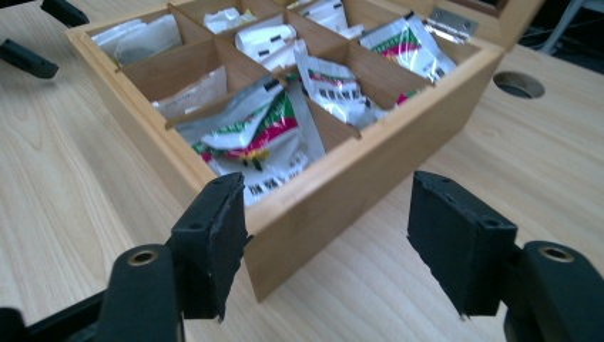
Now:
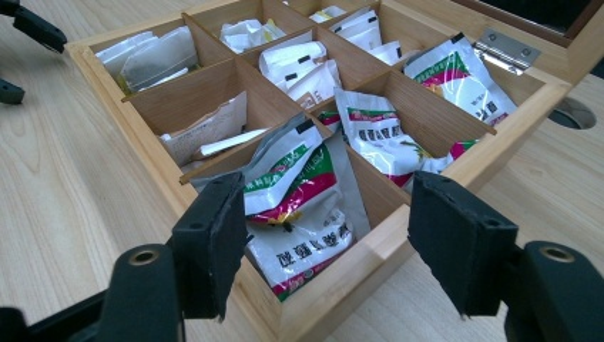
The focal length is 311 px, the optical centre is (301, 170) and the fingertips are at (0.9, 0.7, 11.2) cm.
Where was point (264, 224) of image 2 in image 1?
[236, 160]
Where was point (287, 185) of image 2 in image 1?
[255, 128]
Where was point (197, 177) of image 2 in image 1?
[180, 123]
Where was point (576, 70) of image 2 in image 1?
[506, 36]
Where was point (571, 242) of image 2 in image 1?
[517, 190]
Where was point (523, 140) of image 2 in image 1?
[471, 102]
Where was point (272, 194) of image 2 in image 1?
[243, 136]
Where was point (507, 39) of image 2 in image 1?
[451, 14]
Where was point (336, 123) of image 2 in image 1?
[298, 81]
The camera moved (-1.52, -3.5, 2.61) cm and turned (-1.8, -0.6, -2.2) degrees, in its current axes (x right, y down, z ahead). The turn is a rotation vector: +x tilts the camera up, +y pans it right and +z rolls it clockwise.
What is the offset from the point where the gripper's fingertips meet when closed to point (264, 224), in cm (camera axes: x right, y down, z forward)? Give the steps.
In image 1: (236, 160)
Lens distortion: small
With the camera's turn undone = (236, 160) rotated by (1.8, 0.6, 2.2) degrees = (240, 148)
Shift in y = 148 - 224 = -76 px
Pixels from centre = 148 - 170 = -22 px
Depth = (focal length * move down - pixels from centre * move ahead) / shift = (311 * (-3.5) - (-22) * 2.61) / (-76) = (-1088.5 - (-57.42)) / (-76) = -1031.08 / (-76) = 13.6 cm
Right of the camera = (x - centre x) * depth / focal length = (264 - 301) * 13.6 / 311 = -1.6 cm
Down from the camera = (y - centre y) * depth / focal length = (224 - 170) * 13.6 / 311 = 2.4 cm
From the fingertips = (right, down, depth) - fingertips = (-1.6, 2.4, 13.6) - (0.9, 0.7, 11.2) = (-2.5, 1.7, 2.4) cm
Between the fingers? no
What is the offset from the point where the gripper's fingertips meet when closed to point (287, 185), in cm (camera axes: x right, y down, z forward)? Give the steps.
In image 1: (255, 128)
Lens distortion: small
With the camera's turn undone = (255, 128) rotated by (1.8, 0.6, 2.2) degrees = (260, 116)
Shift in y = 116 - 185 = -69 px
Pixels from centre = 116 - 170 = -54 px
Depth = (focal length * move down - pixels from centre * move ahead) / shift = (311 * (-3.5) - (-54) * 2.61) / (-69) = (-1088.5 - (-140.94)) / (-69) = -947.56 / (-69) = 13.7 cm
Right of the camera = (x - centre x) * depth / focal length = (287 - 301) * 13.7 / 311 = -0.6 cm
Down from the camera = (y - centre y) * depth / focal length = (185 - 170) * 13.7 / 311 = 0.7 cm
From the fingertips = (right, down, depth) - fingertips = (-0.6, 0.7, 13.7) - (0.9, 0.7, 11.2) = (-1.5, 0.0, 2.5) cm
Between the fingers? no
